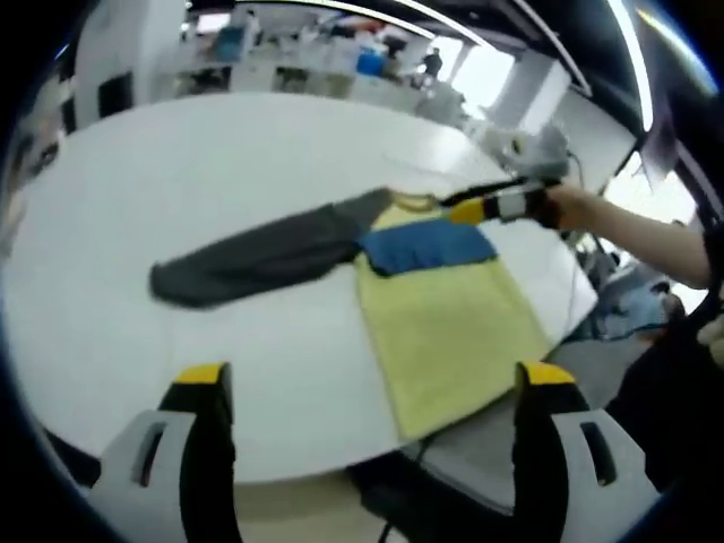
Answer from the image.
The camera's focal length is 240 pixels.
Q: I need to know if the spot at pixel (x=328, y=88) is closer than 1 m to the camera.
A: No
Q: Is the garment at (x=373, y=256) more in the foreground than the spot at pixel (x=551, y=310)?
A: Yes
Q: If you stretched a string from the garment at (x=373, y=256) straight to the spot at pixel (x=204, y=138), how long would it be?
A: Approximately 54.0 cm
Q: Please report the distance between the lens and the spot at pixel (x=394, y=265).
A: Approximately 37.7 cm
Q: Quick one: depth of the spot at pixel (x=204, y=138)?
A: Approximately 44.3 cm
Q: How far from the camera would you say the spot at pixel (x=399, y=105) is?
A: Approximately 217.3 cm
